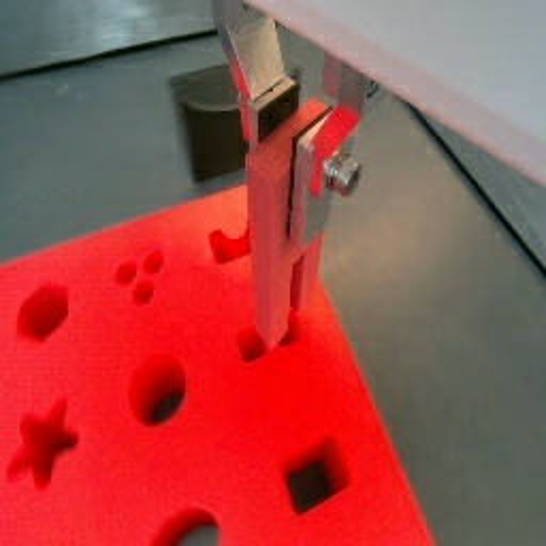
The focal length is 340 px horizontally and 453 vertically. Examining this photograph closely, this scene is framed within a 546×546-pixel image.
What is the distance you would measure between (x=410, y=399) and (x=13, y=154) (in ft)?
1.483

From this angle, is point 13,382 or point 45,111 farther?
point 45,111

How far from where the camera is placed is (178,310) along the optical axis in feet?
0.759

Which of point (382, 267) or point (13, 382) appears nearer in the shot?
point (13, 382)

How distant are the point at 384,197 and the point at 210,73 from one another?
229 mm

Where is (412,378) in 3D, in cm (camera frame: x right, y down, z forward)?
(11.8, 6.2, 26.8)

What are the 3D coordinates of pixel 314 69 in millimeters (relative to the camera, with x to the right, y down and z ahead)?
(68, -218, 468)

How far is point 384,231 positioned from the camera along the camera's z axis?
336mm

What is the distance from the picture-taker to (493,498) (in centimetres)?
22.9

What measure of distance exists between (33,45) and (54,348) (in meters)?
0.409

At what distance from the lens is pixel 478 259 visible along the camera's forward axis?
12.73 inches

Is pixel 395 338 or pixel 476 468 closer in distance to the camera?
pixel 476 468

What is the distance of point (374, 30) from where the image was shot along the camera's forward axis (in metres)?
0.065

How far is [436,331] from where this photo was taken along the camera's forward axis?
0.287 metres

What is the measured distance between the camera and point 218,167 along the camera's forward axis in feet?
1.181

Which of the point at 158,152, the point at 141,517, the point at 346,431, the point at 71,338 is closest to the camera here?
the point at 141,517

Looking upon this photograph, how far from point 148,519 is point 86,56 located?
1.546 feet

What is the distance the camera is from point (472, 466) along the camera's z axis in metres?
0.238

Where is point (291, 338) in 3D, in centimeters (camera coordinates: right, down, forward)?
(1.8, 3.4, 24.3)

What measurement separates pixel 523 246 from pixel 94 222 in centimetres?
42.9

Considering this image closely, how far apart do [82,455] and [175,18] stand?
483mm

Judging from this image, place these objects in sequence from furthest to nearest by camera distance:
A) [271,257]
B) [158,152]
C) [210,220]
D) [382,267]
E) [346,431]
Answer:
[158,152]
[382,267]
[210,220]
[346,431]
[271,257]

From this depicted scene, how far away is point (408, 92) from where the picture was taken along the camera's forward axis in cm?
6.6
